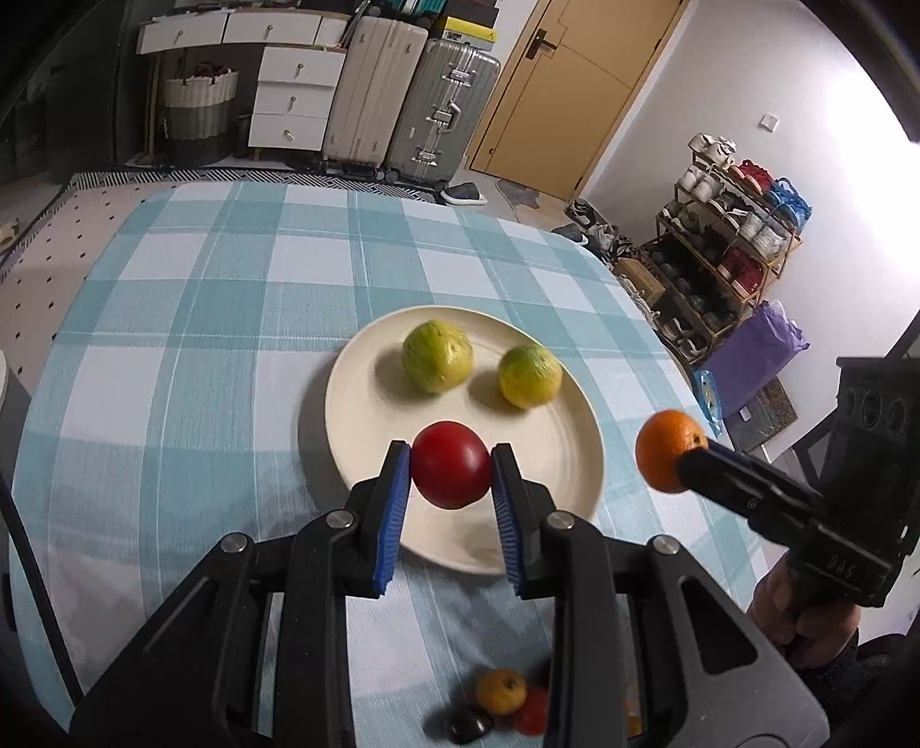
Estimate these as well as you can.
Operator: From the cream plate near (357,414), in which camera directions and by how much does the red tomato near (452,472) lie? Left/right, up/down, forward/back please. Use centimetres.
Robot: right 5.9, down 0.3 and back 10.1
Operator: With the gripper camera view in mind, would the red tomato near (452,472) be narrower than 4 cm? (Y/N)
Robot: Y
